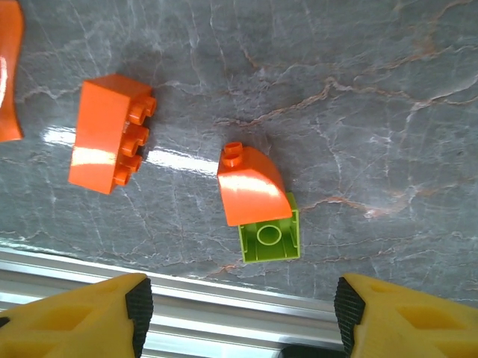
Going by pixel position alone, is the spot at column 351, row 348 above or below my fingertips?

below

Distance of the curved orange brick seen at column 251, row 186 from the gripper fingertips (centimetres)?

5.0

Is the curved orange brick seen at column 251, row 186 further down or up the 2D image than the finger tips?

up

